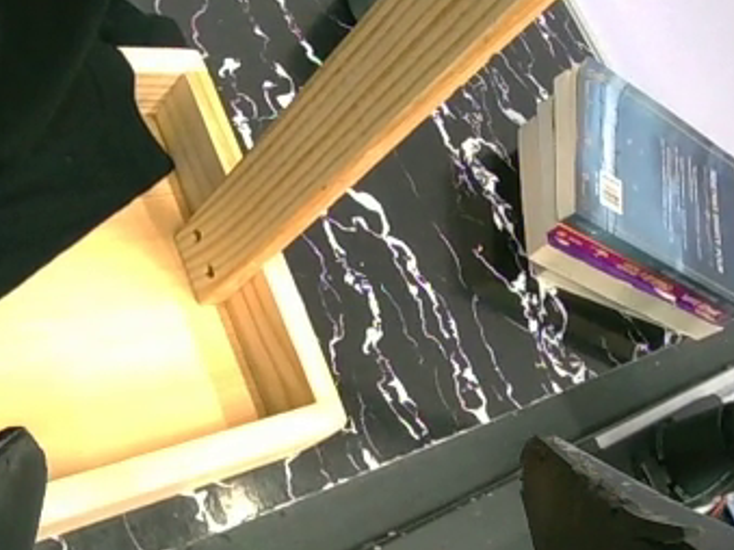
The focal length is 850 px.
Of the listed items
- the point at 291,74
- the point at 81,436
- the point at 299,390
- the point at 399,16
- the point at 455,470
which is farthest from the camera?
the point at 291,74

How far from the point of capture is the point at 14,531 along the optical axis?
0.411ft

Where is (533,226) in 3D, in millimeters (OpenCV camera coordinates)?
(125, -36, 658)

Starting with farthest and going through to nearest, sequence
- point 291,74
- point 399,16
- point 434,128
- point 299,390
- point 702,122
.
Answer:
point 702,122 → point 434,128 → point 291,74 → point 299,390 → point 399,16

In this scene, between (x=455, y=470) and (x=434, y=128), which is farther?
(x=434, y=128)

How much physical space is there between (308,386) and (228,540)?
0.300ft

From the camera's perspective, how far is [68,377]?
0.408m

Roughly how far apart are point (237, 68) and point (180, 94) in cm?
10.9

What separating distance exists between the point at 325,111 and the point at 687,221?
425mm

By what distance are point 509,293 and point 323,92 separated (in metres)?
0.316

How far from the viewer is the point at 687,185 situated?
0.720 m

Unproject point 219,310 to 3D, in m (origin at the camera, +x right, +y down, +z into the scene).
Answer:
(-0.084, 0.021, 0.476)

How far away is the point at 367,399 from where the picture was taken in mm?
522

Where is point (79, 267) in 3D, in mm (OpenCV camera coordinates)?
(-153, -4, 439)

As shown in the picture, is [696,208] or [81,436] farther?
[696,208]

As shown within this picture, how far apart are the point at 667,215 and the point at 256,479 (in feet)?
1.345

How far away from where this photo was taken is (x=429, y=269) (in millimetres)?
608

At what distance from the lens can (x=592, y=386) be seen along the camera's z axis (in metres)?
0.662

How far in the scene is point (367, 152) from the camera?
0.364 meters

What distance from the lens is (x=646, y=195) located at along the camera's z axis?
0.679 m

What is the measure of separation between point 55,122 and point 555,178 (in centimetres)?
37.8

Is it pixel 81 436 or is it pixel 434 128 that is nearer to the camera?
pixel 81 436

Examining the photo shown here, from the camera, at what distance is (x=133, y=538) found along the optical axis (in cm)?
39.8
